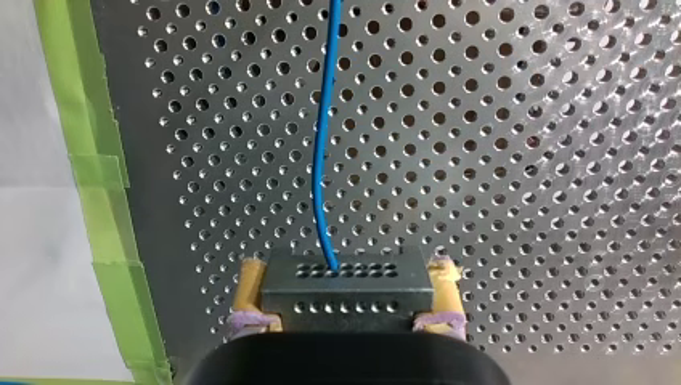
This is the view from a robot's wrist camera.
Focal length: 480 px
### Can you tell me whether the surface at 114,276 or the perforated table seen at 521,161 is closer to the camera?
perforated table seen at 521,161

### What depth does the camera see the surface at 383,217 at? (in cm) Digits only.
34.9

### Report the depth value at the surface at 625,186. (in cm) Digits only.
32.1

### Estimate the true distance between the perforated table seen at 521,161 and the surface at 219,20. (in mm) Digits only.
212

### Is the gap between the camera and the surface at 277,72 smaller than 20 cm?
no

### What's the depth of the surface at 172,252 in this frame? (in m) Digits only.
0.377

